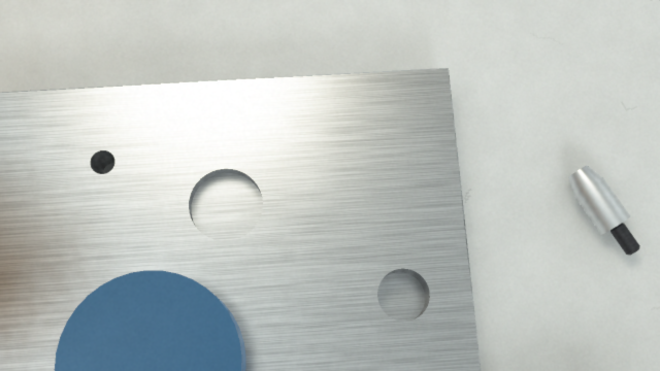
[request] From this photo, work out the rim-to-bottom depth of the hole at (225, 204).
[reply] 0.6 centimeters.
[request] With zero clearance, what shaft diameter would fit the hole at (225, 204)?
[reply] 2.5 centimeters.
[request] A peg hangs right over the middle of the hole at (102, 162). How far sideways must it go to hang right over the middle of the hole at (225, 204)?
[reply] 4.4 centimeters.
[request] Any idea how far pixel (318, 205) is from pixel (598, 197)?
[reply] 9.7 centimeters.
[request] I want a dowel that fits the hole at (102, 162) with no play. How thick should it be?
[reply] 0.8 centimeters.
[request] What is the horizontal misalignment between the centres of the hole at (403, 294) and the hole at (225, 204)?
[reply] 6.6 centimeters.
